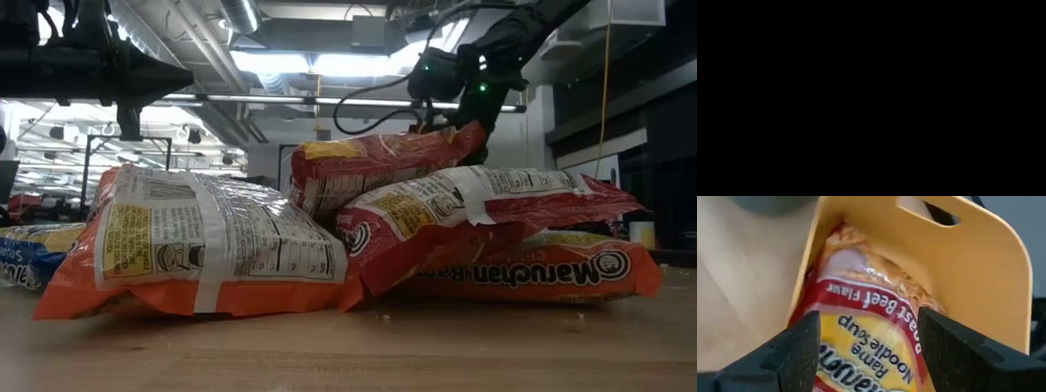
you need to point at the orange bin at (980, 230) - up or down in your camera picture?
Up

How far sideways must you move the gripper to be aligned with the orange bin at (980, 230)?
8.5 cm right

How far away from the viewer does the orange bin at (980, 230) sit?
17.0 cm

